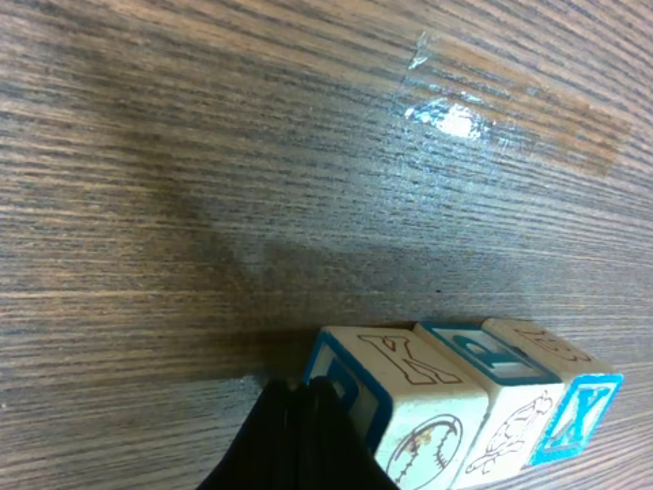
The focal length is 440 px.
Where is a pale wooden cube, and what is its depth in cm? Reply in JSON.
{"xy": [414, 400], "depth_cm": 9.0}
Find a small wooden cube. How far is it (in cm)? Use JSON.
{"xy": [592, 380], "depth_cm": 12.2}
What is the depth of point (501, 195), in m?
0.121
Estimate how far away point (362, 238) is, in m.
0.104
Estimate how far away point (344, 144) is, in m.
0.093
